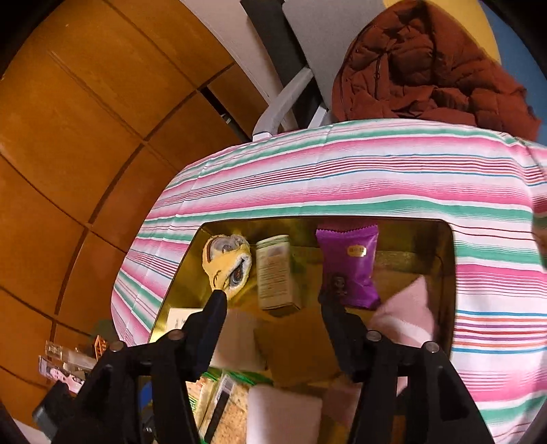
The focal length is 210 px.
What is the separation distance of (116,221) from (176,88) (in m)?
0.629

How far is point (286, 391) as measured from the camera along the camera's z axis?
12.1cm

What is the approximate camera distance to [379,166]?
21.6cm

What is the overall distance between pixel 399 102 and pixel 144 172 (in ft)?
2.880

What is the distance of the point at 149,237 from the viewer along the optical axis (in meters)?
0.492

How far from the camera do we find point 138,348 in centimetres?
6.5

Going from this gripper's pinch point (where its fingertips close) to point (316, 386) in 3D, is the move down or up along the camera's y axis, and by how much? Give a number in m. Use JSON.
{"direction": "down", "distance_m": 0.064}

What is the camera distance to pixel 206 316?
91mm

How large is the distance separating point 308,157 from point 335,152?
0.146 feet

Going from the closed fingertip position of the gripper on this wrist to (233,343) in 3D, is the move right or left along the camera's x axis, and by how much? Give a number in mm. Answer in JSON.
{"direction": "left", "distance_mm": 31}

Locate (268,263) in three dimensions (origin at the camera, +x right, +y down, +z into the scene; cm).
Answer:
(-0.4, 2.3, 19.4)

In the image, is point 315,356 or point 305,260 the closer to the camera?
point 315,356

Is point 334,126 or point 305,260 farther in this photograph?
point 334,126

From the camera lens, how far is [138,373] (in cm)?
5.9

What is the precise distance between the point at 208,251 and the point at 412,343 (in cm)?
20.9

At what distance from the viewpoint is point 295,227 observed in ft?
0.641

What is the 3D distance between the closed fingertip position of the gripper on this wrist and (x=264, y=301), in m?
0.048

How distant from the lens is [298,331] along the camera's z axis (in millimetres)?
143

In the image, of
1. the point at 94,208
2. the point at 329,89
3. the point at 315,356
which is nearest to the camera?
the point at 315,356

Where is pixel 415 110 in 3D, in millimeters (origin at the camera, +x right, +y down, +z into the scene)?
(357, -320, 358)

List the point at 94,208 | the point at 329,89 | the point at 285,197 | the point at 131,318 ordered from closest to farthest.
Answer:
1. the point at 285,197
2. the point at 131,318
3. the point at 94,208
4. the point at 329,89

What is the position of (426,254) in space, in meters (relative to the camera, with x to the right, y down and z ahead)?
(0.128, 0.013, 0.141)

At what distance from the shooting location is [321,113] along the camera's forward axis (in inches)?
29.82

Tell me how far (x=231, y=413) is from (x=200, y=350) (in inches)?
5.13

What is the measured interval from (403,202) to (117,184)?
81.4 cm

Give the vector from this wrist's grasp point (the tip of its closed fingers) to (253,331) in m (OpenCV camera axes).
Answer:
(-0.017, 0.037, 0.028)

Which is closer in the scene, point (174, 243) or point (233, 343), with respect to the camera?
point (233, 343)
